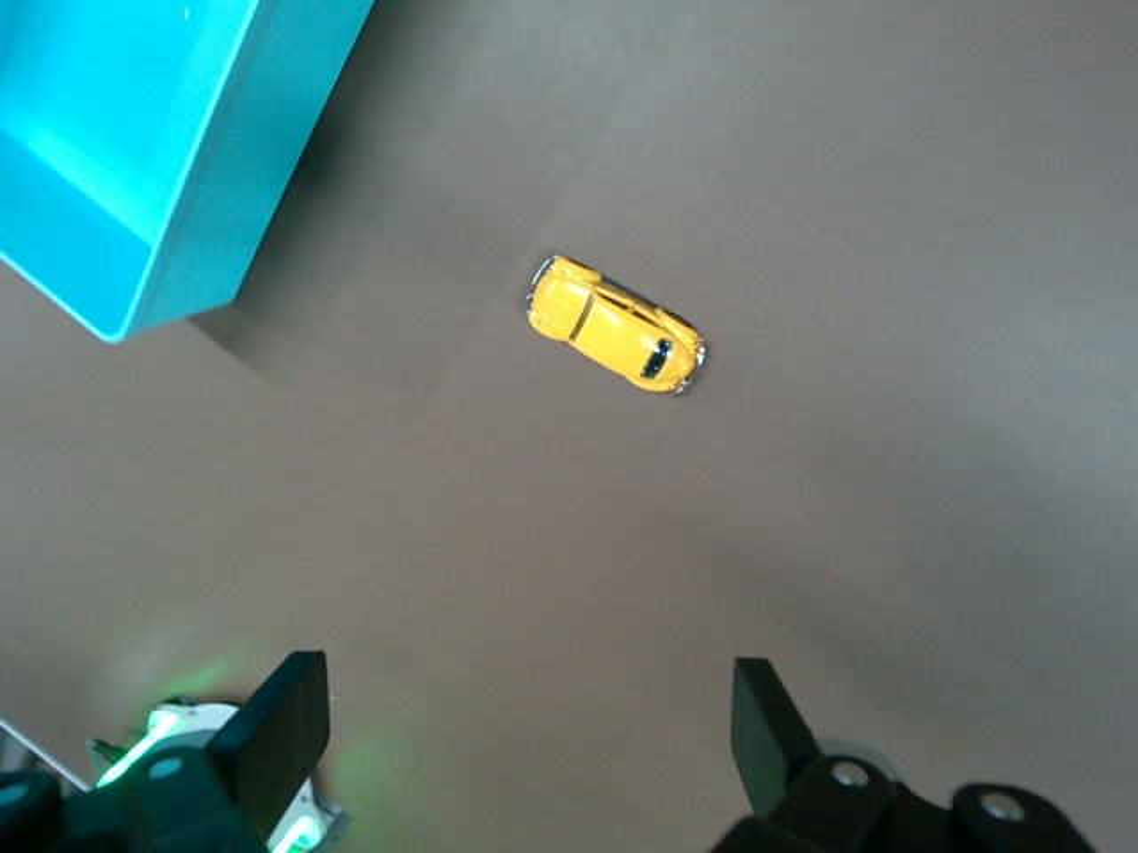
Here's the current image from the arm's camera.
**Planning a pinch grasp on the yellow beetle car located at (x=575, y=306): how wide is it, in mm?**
44 mm.

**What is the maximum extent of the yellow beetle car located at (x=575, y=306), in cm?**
11.2 cm.

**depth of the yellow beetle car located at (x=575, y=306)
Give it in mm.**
405 mm.

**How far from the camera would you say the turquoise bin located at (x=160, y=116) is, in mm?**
464 mm.

